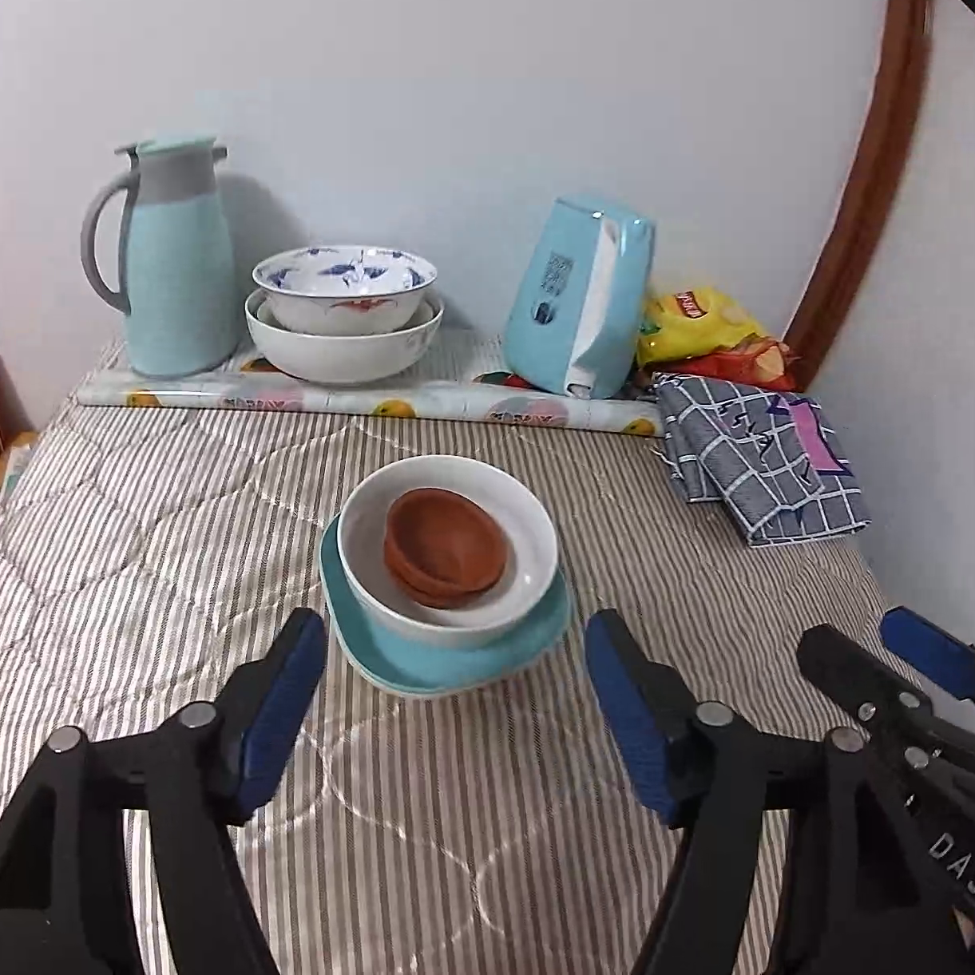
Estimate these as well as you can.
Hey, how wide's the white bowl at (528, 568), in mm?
About 119mm, judging by the image.
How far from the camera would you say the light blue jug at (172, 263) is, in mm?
363mm or so.
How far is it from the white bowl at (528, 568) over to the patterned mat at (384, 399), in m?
They're about 0.225m apart.
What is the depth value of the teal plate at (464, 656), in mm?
It's 259mm away.
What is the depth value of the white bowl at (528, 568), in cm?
Somewhere near 27.8cm.
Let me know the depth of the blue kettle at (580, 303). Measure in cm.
Estimated at 43.2cm.
